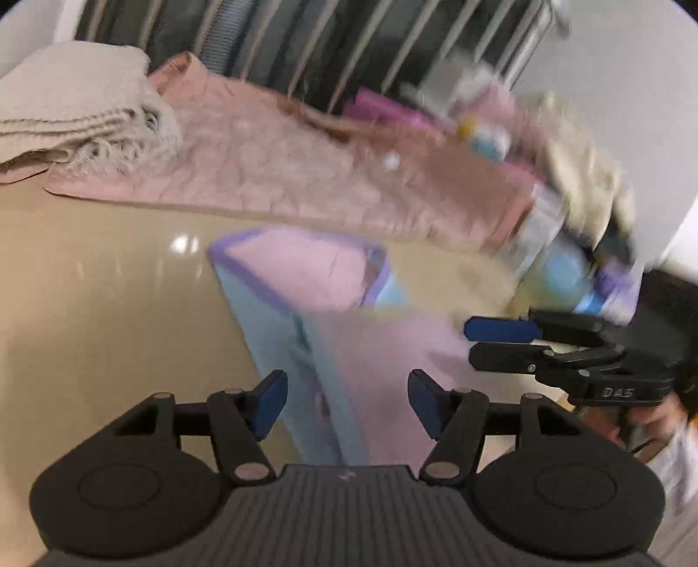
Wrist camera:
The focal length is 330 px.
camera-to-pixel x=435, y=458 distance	2.5 in.
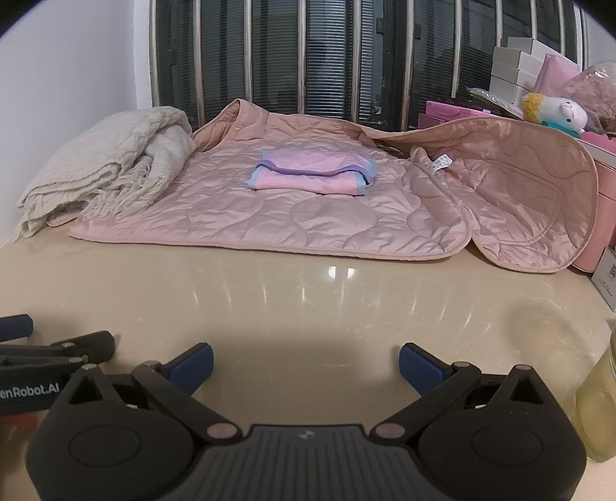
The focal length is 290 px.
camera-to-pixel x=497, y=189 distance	13.2 in.
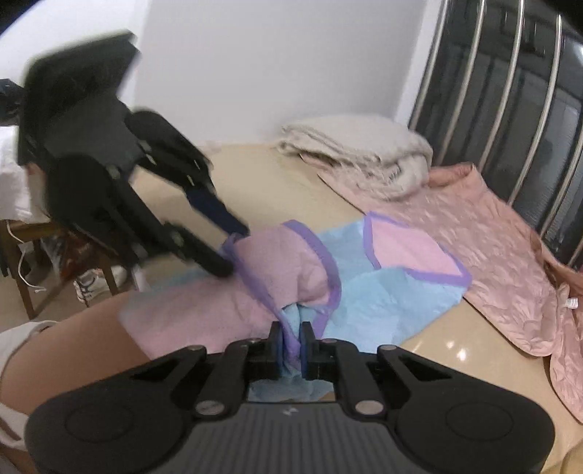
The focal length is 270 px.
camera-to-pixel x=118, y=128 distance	6.2 in.
